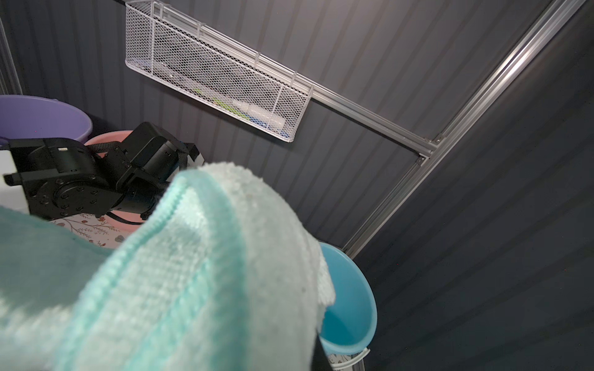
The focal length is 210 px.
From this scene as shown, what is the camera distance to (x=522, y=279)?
33.7cm

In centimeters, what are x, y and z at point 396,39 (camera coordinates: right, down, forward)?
(24.8, -30.7, 47.8)

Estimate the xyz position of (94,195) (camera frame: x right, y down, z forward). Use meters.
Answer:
(-0.214, 0.014, 0.230)

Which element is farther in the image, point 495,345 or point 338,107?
point 338,107

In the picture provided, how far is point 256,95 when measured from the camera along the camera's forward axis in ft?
1.63

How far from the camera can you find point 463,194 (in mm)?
484

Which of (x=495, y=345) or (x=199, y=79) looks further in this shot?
(x=199, y=79)

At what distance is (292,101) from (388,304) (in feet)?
1.85

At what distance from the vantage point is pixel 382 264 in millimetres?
648

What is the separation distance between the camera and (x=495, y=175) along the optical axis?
0.43 metres

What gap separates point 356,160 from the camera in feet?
2.10

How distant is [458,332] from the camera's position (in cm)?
39.5

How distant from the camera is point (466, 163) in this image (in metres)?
0.51

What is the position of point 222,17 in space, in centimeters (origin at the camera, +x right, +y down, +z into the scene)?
(-15.5, -36.5, 49.2)

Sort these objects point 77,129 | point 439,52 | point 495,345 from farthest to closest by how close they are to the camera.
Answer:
point 77,129
point 439,52
point 495,345

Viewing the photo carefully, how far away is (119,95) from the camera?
631 mm

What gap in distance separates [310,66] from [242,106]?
19.6cm

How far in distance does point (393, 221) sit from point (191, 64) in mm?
700

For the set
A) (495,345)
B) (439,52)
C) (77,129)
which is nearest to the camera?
(495,345)

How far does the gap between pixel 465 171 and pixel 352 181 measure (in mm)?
283

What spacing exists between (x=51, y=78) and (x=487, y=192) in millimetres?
1192

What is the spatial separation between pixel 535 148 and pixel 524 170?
0.132ft
